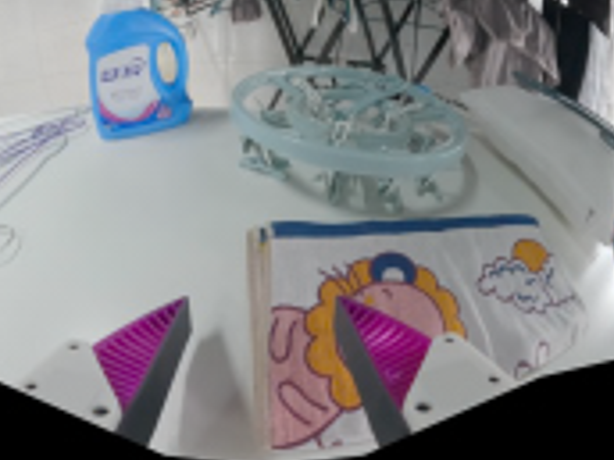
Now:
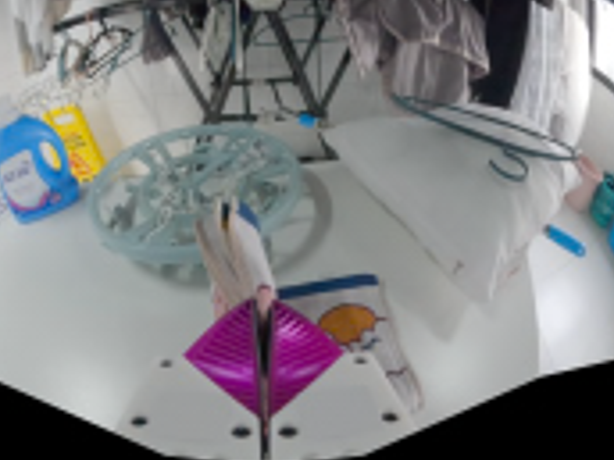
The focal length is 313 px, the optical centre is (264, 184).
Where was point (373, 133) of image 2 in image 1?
[512, 97]
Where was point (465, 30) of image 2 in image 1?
[542, 40]
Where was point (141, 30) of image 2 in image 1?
out of view
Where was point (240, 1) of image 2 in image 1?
out of view
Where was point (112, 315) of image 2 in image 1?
[274, 241]
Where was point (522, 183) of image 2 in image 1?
out of view
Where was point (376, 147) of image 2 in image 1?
[518, 108]
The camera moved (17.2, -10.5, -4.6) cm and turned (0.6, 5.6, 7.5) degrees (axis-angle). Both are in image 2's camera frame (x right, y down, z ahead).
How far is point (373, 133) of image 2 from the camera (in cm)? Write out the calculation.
Match in image 1: (512, 97)
Lens distortion: too large to triangulate
Estimated depth ~ 44.0 cm
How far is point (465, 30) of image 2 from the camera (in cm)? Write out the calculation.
Match in image 1: (542, 40)
Lens distortion: too large to triangulate
Estimated depth ~ 81.0 cm
